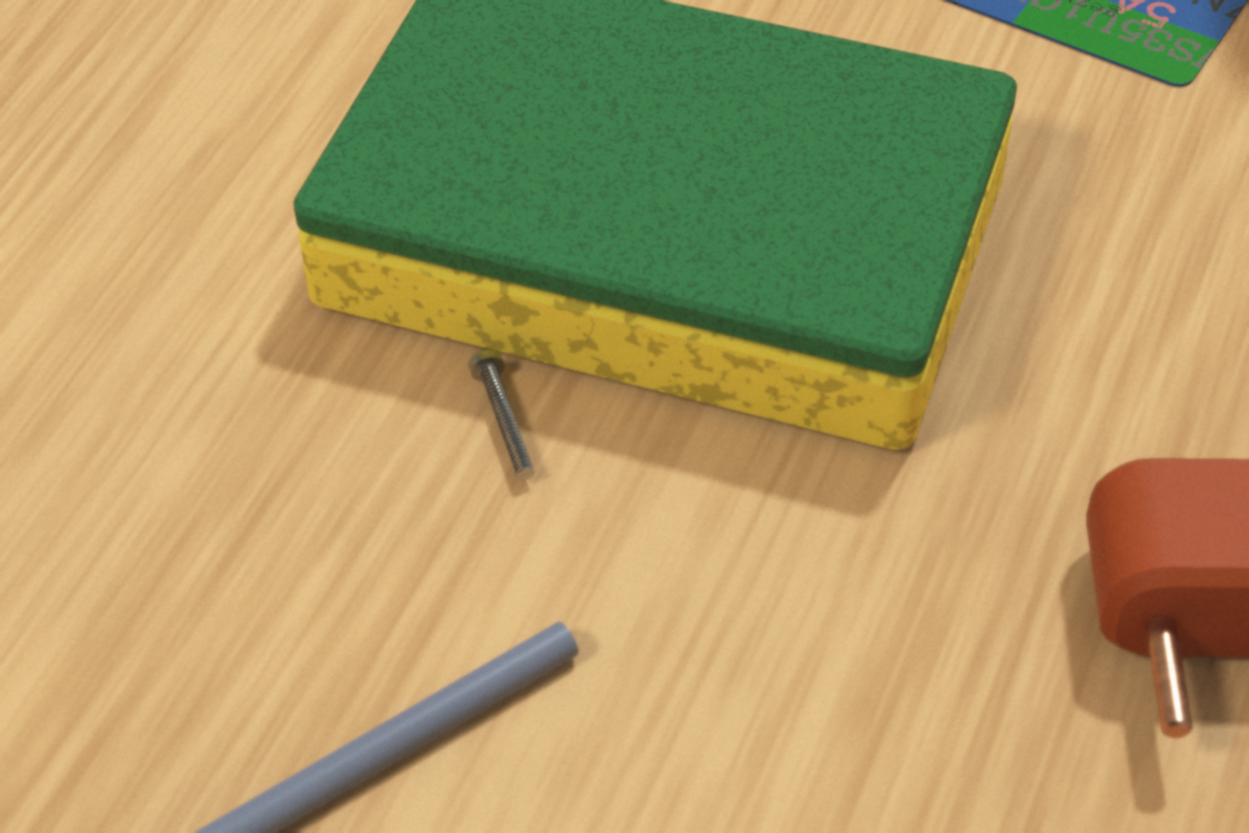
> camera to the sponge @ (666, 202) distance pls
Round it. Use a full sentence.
The depth of the sponge @ (666, 202) is 37 cm.
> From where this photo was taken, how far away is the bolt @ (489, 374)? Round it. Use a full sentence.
Measured from the camera, the bolt @ (489, 374) is 37 cm away.
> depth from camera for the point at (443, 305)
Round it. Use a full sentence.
The camera sees the point at (443, 305) at a depth of 37 cm.
